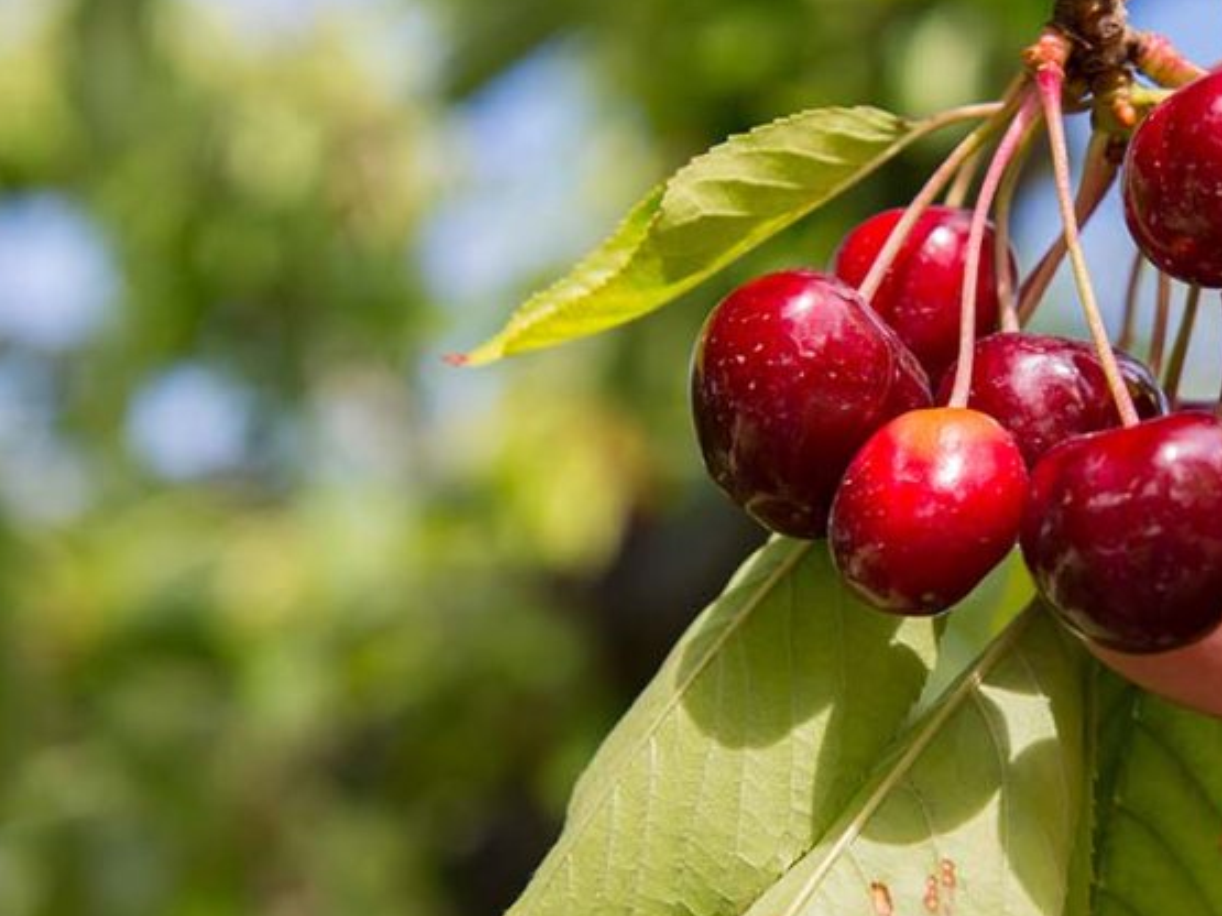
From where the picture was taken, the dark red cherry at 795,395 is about 0.287 m away.
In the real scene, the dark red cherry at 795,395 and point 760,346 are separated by 0.005 m, point to point.
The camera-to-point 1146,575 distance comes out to 0.275 m.
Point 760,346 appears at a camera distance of 0.287 m.
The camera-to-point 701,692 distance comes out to 0.297 m.
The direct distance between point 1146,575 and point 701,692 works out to 0.049 m.
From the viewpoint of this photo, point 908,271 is 0.313 m away.
